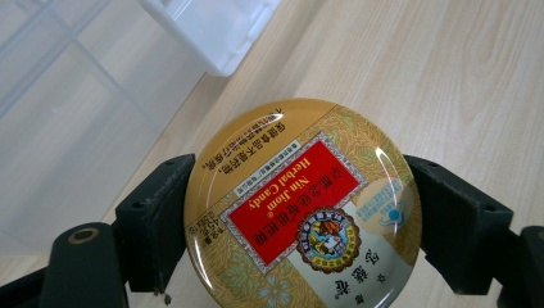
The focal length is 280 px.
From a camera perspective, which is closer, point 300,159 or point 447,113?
point 300,159

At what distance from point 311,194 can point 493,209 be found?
43 mm

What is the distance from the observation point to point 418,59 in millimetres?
195

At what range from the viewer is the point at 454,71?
193 mm

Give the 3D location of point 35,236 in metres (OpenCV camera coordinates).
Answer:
(-0.134, 0.047, 0.156)

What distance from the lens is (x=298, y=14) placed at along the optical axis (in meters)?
0.206

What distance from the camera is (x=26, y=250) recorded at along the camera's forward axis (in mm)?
154

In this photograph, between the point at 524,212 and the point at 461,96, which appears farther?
the point at 461,96

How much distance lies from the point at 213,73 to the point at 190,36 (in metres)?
0.019

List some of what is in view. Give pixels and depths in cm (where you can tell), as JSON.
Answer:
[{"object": "round candy tin", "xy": [302, 208], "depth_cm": 7.5}, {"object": "clear box", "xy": [82, 102]}]

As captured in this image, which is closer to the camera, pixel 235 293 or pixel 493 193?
pixel 235 293

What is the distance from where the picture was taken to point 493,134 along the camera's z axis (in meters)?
0.179

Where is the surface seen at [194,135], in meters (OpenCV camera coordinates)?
(-0.049, -0.012, 0.176)

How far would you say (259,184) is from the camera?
0.077 meters

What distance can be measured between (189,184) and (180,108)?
114 mm

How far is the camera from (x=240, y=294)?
0.071 metres

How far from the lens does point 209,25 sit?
4.74 inches

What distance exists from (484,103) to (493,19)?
7.3 cm
